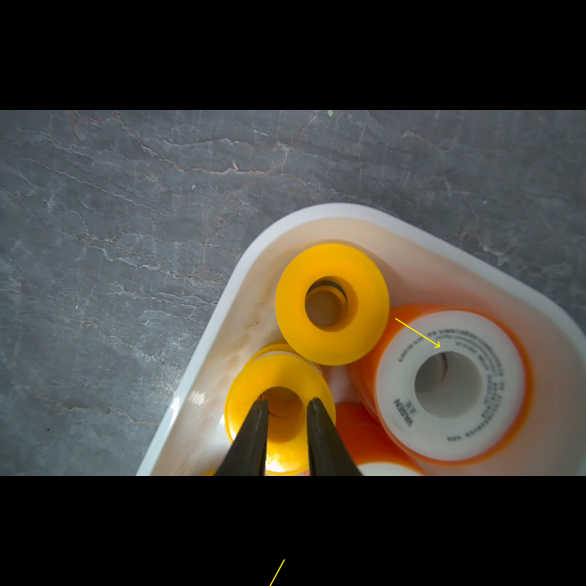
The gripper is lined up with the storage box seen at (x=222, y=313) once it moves 2.8 centimetres to the left and 4.1 centimetres up.
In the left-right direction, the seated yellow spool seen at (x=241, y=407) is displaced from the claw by 2.4 centimetres to the left.
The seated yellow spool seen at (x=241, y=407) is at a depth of 10.7 centimetres.
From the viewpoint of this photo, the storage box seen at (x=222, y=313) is 8.8 centimetres away.
